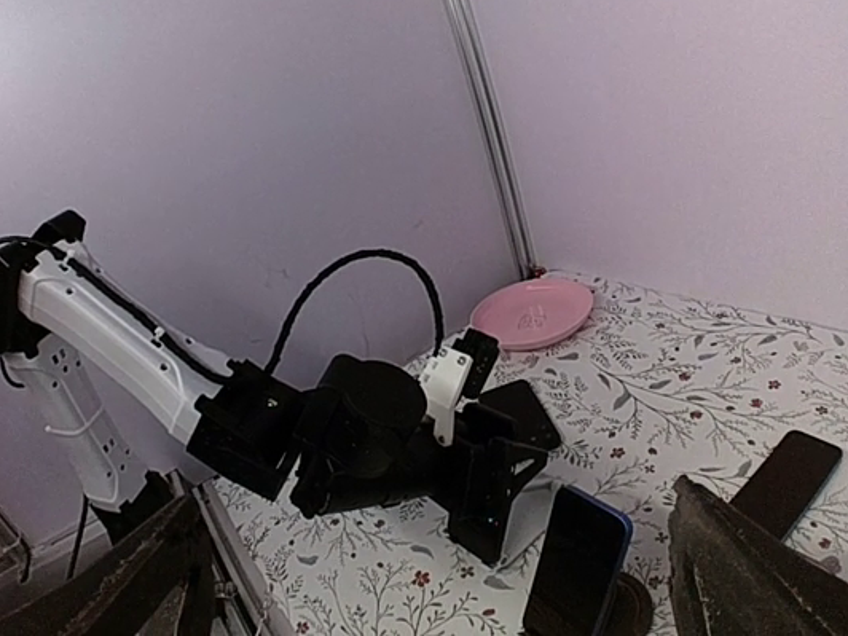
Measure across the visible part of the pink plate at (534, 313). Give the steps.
Actual span: about 19.5 cm
Opposite edges: (473, 326), (592, 303)
Apparent span = sqrt((592 - 473)^2 + (326 - 303)^2) = 121 px
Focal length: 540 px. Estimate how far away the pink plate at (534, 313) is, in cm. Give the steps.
Depth = focal length * actual span / apparent span = 540 * 19.5 / 121 = 87.0 cm
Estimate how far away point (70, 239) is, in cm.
37.3
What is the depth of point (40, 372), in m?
0.39
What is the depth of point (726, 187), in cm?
65.7
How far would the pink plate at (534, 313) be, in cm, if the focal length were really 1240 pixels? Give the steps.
Depth = focal length * actual span / apparent span = 1240 * 19.5 / 121 = 199.8 cm
